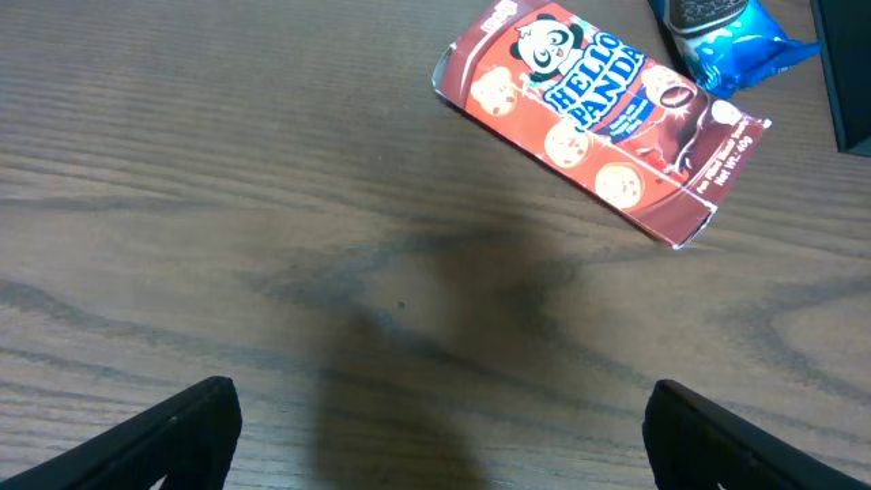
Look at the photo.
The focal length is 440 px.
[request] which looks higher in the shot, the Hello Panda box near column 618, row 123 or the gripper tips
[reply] The Hello Panda box near column 618, row 123.
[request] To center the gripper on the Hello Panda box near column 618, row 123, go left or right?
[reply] Right.
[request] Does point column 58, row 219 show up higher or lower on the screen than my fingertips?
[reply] Higher.
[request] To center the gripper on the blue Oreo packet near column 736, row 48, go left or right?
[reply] Right.
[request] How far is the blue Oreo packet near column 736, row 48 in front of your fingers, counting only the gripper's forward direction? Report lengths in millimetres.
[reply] 175 millimetres.
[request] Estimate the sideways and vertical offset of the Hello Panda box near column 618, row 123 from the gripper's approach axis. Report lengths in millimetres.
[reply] 81 millimetres to the right; 35 millimetres up.
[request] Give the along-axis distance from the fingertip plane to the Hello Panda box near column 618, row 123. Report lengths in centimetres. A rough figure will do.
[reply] 13 centimetres.
